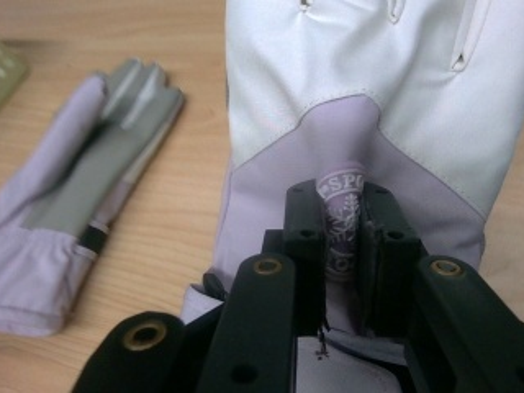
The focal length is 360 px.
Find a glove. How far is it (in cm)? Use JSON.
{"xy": [25, 257], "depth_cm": 23.7}
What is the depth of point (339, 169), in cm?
10.3
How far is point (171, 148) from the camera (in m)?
0.304
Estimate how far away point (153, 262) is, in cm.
25.3
